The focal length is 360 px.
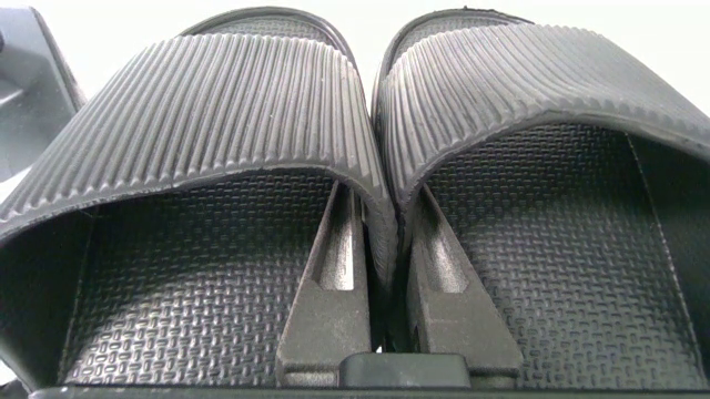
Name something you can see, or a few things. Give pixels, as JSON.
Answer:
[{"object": "black slippers", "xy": [245, 122]}]

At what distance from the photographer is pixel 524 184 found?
131mm
